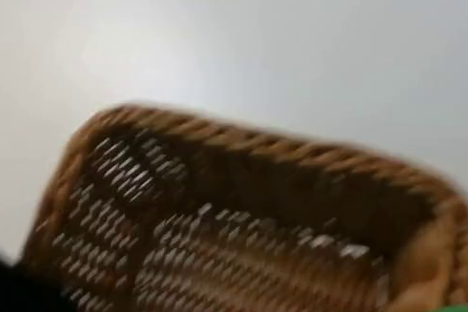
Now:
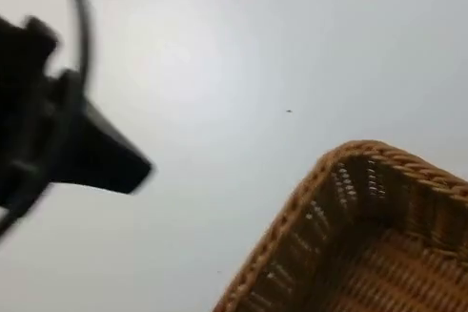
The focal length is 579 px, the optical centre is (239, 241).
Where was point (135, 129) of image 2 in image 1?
hidden
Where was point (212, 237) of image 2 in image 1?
hidden
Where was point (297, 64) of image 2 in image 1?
[308, 40]
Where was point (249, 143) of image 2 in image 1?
hidden
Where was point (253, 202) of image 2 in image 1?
hidden
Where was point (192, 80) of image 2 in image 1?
[182, 57]
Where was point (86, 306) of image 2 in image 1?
out of view
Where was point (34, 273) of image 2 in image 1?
out of view
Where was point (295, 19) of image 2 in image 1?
out of view
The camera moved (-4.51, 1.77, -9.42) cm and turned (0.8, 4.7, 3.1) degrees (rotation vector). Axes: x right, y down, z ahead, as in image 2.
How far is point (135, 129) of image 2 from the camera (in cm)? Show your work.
Match in image 1: hidden, so can't triangulate
Depth by eye ~ 54.7 cm
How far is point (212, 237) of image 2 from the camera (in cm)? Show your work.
Match in image 1: hidden, so can't triangulate
Depth by eye ~ 49.3 cm
